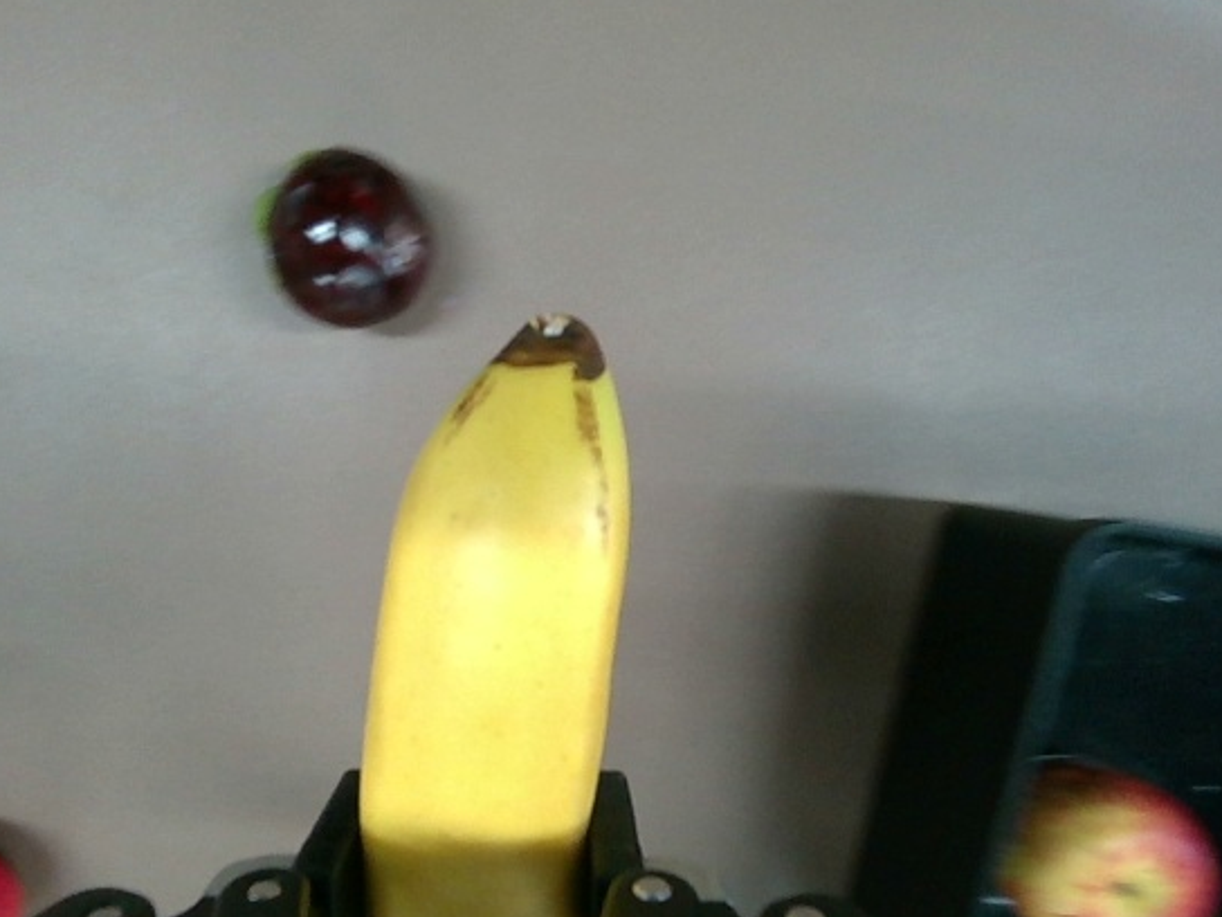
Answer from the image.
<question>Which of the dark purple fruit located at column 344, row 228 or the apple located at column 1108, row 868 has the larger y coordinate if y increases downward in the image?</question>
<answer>the apple</answer>
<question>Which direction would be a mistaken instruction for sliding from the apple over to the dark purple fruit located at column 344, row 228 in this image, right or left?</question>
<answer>right</answer>
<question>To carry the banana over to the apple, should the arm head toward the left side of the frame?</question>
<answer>no</answer>
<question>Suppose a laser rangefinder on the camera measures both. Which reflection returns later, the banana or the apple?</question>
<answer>the apple</answer>
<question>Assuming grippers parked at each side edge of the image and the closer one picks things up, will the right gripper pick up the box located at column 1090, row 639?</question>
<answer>yes</answer>
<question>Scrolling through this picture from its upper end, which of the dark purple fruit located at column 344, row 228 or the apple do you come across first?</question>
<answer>the dark purple fruit</answer>
